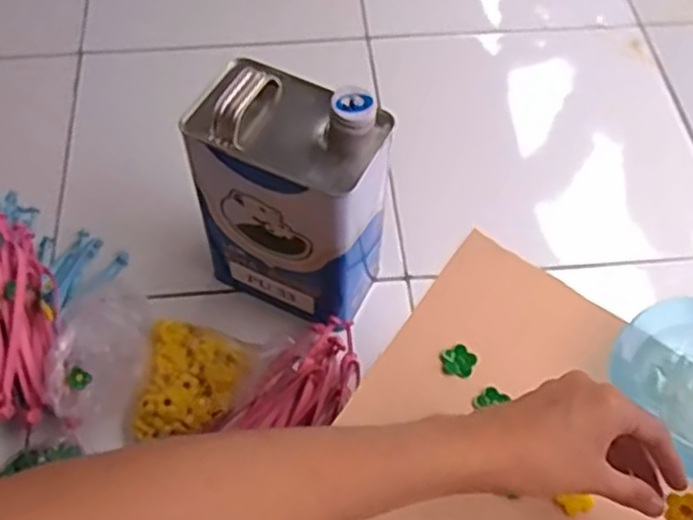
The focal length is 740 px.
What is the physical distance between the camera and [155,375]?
0.707 metres

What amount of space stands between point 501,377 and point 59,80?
72.6cm

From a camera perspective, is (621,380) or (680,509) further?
(621,380)

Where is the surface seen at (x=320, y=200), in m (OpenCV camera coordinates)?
(-0.021, -0.049, 0.607)

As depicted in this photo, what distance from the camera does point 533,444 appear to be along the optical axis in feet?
1.196

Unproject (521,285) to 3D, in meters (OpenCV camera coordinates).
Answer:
(0.127, 0.018, 0.534)

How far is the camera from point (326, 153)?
2.030ft

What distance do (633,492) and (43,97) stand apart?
0.840 meters

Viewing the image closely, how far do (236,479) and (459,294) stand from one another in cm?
28.0

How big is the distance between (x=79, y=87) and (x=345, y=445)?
79.3cm

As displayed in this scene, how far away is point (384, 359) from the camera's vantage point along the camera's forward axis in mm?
507

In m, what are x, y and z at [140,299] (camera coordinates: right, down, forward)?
(-0.217, 0.042, 0.778)

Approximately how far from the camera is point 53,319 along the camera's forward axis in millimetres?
738

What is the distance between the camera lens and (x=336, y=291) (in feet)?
2.362

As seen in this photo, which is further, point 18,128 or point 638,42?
point 638,42

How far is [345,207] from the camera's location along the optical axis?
609mm

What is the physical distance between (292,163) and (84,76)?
1.612 ft

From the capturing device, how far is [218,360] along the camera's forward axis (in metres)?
0.735

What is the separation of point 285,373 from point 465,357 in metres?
0.269

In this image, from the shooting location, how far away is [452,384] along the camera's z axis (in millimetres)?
499

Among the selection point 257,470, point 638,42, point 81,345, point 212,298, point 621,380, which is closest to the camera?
point 257,470

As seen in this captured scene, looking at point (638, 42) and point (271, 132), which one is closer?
point (271, 132)

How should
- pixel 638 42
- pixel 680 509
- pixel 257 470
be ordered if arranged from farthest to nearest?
pixel 638 42 > pixel 680 509 > pixel 257 470
